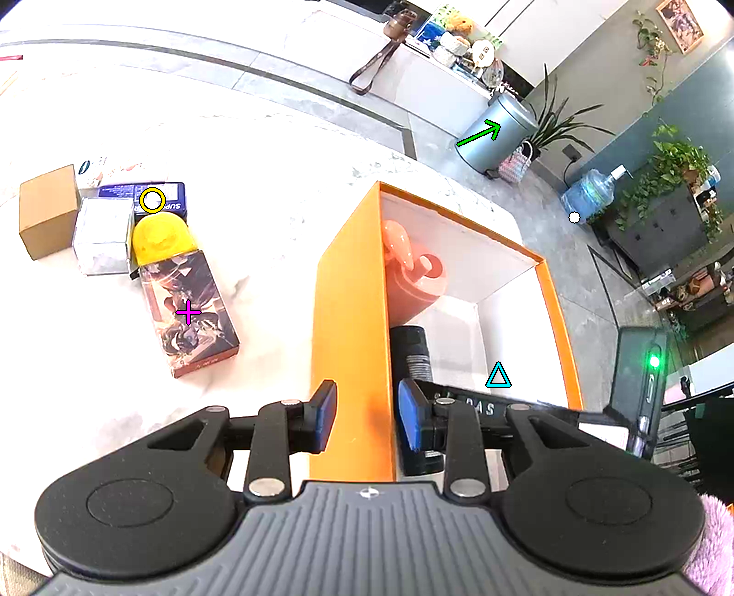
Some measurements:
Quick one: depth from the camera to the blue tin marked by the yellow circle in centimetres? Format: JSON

{"estimate_cm": 25.6}

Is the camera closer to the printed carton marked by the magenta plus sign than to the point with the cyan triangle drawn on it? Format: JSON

{"estimate": true}

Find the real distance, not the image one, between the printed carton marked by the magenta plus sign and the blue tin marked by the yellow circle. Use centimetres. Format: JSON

{"estimate_cm": 12.3}

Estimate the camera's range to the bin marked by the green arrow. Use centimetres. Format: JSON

{"estimate_cm": 138.8}

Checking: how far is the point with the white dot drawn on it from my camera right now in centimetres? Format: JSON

{"estimate_cm": 214.5}

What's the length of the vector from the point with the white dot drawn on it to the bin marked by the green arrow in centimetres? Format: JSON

{"estimate_cm": 119.8}

